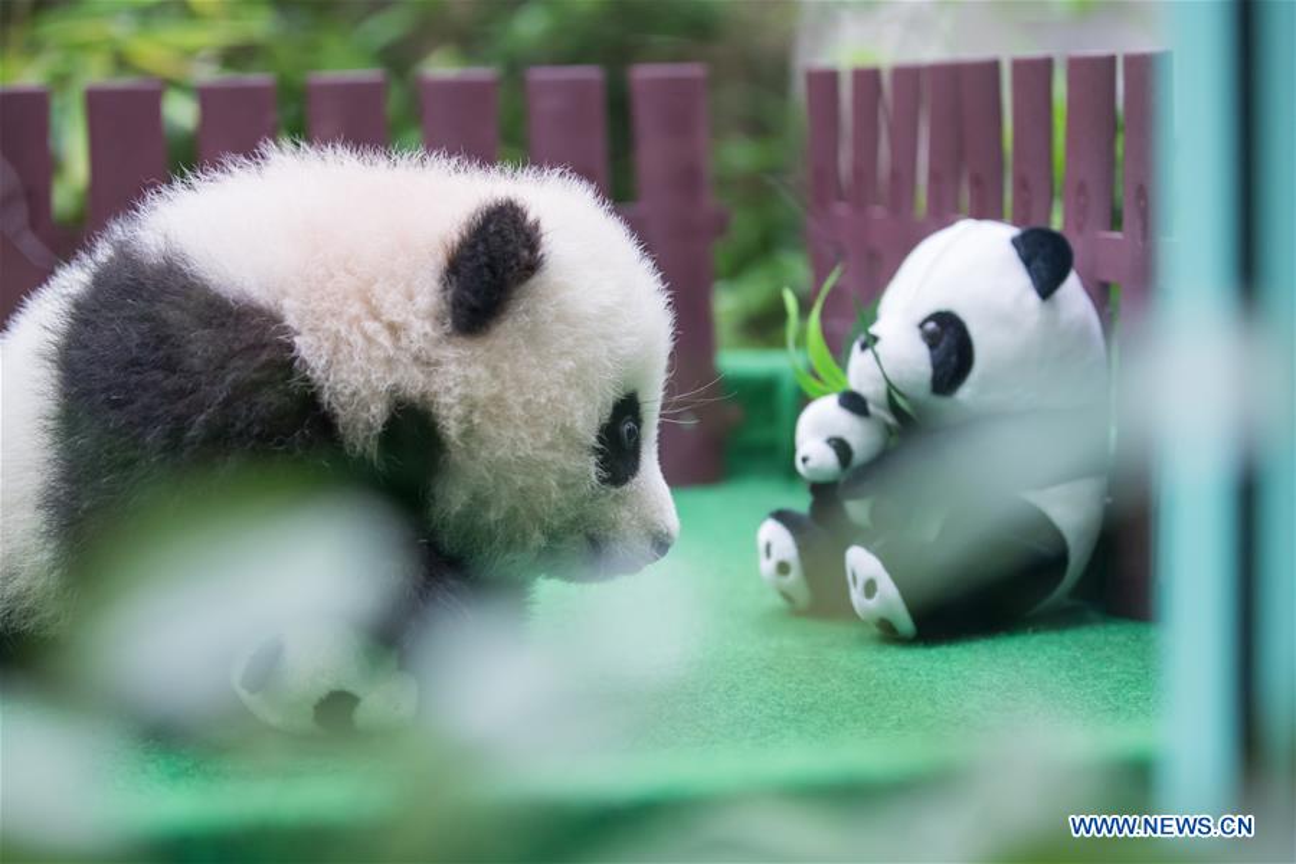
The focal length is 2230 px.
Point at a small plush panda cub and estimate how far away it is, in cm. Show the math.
Location: (822, 465)
Edge pixels: (788, 604), (851, 390)
Span in pixels = sqrt((851 - 788)**2 + (604 - 390)**2) = 223 px
Physical span ~ 16.4 cm
Distance from the camera = focal length * physical span / span in pixels = 2230 * 16.4 / 223 = 164.0 cm
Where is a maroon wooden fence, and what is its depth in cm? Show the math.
Location: (988, 187)
Edge pixels: (876, 71), (1148, 611)
Span in pixels = sqrt((1148 - 876)**2 + (611 - 71)**2) = 605 px
Physical span ~ 50.0 cm
Distance from the camera = focal length * physical span / span in pixels = 2230 * 50.0 / 605 = 184.3 cm
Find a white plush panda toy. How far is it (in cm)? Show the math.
Location: (969, 439)
Edge pixels: (918, 635), (1027, 229)
Span in pixels = sqrt((1027 - 918)**2 + (635 - 229)**2) = 420 px
Physical span ~ 29.6 cm
Distance from the camera = focal length * physical span / span in pixels = 2230 * 29.6 / 420 = 157.2 cm
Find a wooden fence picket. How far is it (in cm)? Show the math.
Location: (683, 251)
Edge pixels: (666, 64), (703, 481)
Span in pixels = sqrt((703 - 666)**2 + (481 - 64)**2) = 419 px
Physical span ~ 39.5 cm
Distance from the camera = focal length * physical span / span in pixels = 2230 * 39.5 / 419 = 210.2 cm
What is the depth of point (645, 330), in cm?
135.7
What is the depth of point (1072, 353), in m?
1.574
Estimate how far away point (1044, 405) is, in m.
1.565
